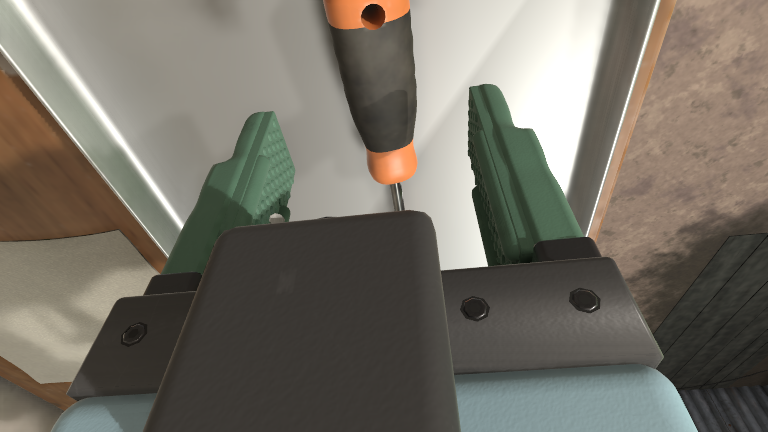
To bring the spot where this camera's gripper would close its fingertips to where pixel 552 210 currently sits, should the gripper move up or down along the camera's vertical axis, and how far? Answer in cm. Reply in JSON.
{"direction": "down", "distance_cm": 3.1}

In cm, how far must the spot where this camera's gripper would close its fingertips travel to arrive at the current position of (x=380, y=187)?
9.3

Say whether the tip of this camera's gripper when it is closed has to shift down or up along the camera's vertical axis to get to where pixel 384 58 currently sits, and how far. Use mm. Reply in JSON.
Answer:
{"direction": "up", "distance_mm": 29}

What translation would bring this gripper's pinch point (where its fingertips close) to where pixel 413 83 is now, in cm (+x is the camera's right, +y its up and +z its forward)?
(1.6, 2.5, 2.1)

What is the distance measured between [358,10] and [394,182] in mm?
89

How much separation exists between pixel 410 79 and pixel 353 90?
2.4cm

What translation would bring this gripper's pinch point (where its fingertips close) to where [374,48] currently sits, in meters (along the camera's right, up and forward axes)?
(0.000, 0.032, 0.001)

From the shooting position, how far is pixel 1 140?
226 millimetres

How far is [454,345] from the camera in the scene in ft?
0.213

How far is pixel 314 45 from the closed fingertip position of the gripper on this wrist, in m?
0.063

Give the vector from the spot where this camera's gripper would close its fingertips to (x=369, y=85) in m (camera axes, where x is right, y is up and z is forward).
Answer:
(-0.003, 0.021, 0.012)

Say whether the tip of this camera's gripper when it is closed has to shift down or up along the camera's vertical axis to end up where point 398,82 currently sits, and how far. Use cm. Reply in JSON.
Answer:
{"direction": "up", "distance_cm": 2.3}

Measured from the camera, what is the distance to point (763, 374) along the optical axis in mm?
2448

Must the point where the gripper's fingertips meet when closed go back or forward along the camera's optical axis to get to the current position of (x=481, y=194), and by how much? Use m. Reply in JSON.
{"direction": "back", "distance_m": 0.020}

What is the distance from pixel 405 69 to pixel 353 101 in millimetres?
26

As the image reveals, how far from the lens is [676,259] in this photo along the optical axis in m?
1.680

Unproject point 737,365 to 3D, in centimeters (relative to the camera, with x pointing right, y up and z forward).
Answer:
(201.9, -85.4, 235.2)

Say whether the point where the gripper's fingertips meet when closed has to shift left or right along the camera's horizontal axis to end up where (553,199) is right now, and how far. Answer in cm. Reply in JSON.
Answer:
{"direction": "right", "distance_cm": 4.3}

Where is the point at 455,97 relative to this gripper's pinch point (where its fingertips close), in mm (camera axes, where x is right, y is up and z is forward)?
(39, 27, 51)

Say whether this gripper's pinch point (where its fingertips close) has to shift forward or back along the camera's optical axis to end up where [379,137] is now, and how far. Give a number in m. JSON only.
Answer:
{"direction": "forward", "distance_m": 0.034}
